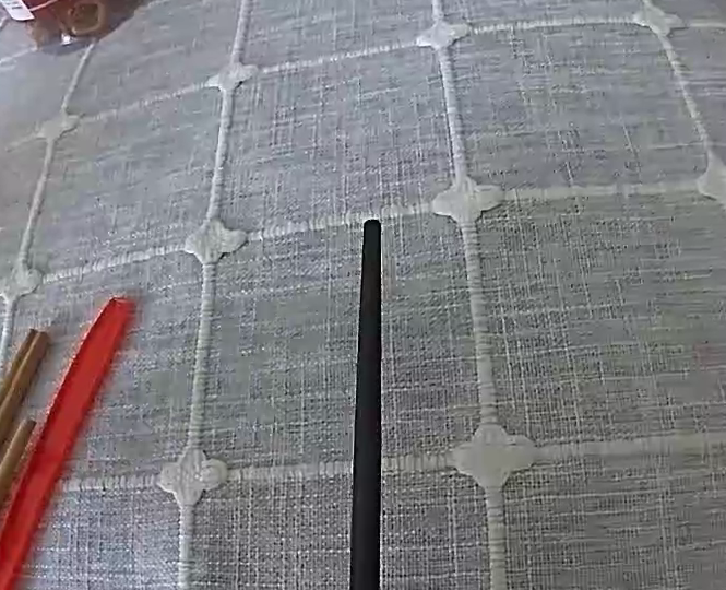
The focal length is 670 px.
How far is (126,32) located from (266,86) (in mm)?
91

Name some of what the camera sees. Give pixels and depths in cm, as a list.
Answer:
- black chopstick (364,434): 13.8 cm

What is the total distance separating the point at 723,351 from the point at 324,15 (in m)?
0.175

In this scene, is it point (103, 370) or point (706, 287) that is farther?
point (103, 370)

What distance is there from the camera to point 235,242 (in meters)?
0.187

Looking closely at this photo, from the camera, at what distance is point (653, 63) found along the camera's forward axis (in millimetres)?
189

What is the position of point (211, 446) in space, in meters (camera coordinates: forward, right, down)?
(0.158, -0.037, 0.036)

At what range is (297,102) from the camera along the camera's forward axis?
21.0 cm

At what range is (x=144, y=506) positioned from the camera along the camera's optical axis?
15.3 cm

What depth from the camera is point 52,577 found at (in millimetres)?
149

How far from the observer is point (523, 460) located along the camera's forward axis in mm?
139

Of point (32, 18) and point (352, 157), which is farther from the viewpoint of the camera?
point (32, 18)

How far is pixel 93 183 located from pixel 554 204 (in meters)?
0.148

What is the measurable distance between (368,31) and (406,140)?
0.187 ft

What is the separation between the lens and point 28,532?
0.155 m

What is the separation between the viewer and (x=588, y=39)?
0.653 ft

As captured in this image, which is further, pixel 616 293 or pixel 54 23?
pixel 54 23

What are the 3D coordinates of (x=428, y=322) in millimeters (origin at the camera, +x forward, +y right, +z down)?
(162, 16, 7)
